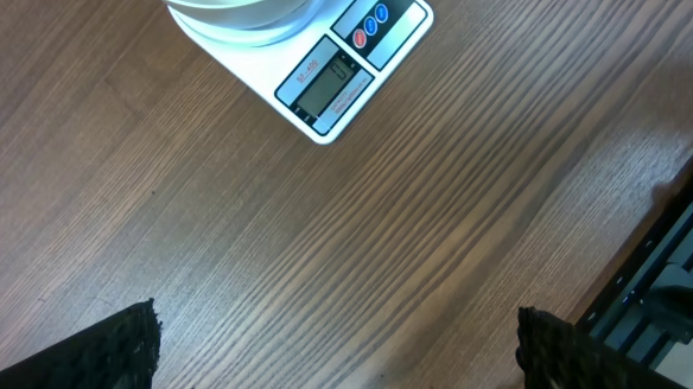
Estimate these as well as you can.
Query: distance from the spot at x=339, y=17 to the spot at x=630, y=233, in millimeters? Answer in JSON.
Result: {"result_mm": 313}
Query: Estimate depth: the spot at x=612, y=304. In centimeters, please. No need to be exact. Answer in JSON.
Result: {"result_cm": 32}
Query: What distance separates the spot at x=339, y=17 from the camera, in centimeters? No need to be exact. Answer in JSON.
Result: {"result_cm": 32}
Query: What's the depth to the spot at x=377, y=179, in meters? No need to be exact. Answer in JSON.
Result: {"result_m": 0.33}
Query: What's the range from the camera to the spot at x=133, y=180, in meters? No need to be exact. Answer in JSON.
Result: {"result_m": 0.33}
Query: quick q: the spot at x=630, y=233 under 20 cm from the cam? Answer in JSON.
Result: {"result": false}
